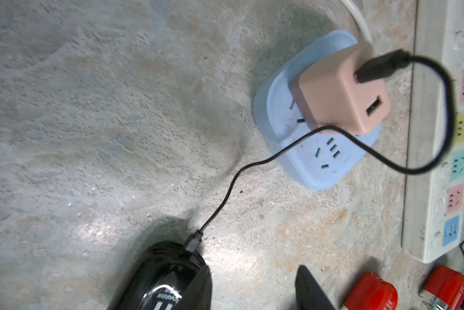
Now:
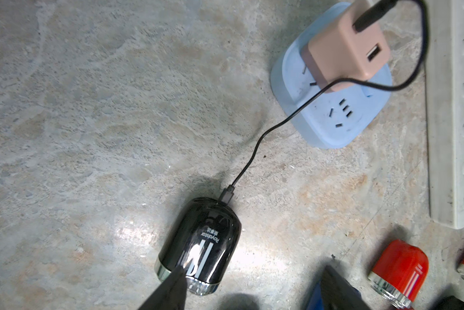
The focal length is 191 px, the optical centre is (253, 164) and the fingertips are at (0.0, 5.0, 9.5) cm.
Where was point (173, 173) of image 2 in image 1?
[128, 213]
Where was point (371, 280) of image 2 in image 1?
out of view
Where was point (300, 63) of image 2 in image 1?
[287, 96]
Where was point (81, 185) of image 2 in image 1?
out of view
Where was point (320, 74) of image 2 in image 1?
[310, 114]
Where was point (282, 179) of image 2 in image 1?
[259, 216]
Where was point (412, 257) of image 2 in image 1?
[383, 293]
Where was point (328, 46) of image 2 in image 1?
[323, 91]
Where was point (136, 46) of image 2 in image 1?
[79, 53]
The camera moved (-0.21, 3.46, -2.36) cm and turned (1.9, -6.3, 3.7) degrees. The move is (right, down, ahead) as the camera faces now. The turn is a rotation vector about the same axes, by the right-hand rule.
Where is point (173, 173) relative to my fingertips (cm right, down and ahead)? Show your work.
Same point in image 1: (128, 213)
Lens distortion: small
Without the rotation = (128, 213) rotated by (-1.9, 6.3, -3.7) degrees = (158, 224)
Parallax in y = 224 − 173 = 51 px
Pixels from centre = 224 − 164 = 60 px
Depth = (focal length × move down − pixels from centre × move ahead) / parallax = (191 × 3.46 − 60 × (-2.36)) / 51 = (660.86 − (-141.6)) / 51 = 802.46 / 51 = 15.7 cm
Right of the camera = (x − centre x) × depth / focal length = (173 − 253) × 15.7 / 191 = -6.6 cm
Down from the camera = (y − centre y) × depth / focal length = (173 − 164) × 15.7 / 191 = 0.7 cm
From the fingertips = (right, down, depth) − fingertips = (-6.6, 0.7, 15.7) − (0.0, 5.0, 9.5) = (-6.6, -4.3, 6.2) cm
Between the fingers? no
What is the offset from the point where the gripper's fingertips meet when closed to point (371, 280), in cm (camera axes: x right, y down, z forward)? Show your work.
Same point in image 1: out of view, so can't triangulate
Estimated depth ≈ 22.8 cm
Right of the camera ≈ 14.2 cm
Down from the camera ≈ 13.0 cm
From the fingertips = (right, down, depth) − fingertips = (14.2, 13.0, 22.8) − (0.0, 5.0, 9.5) = (14.2, 8.0, 13.3) cm
Between the fingers? no
